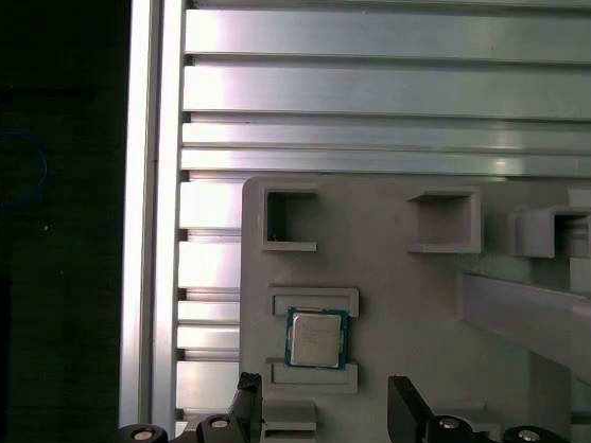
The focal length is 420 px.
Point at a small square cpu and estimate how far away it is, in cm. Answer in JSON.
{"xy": [316, 343], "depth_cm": 25.9}
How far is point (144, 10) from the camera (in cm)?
28.5
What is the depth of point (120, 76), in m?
1.141
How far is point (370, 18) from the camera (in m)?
0.287
